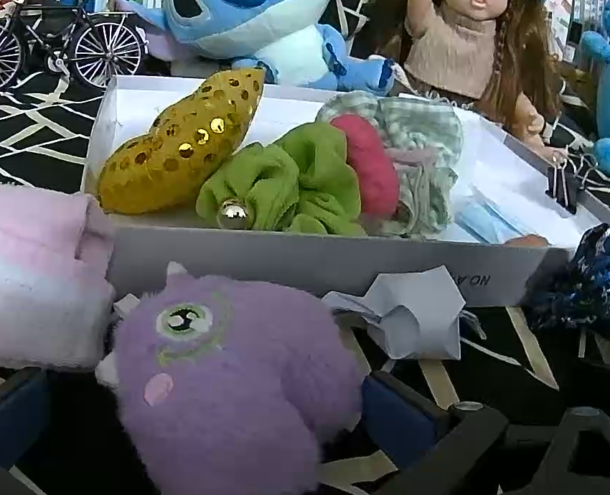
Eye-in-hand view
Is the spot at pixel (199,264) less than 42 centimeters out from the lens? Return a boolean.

true

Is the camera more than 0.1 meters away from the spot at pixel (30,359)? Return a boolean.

true

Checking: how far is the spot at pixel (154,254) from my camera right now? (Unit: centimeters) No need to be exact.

18 centimeters

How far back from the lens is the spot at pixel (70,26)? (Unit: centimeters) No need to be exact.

42 centimeters

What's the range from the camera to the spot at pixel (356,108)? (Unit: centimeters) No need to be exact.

28 centimeters

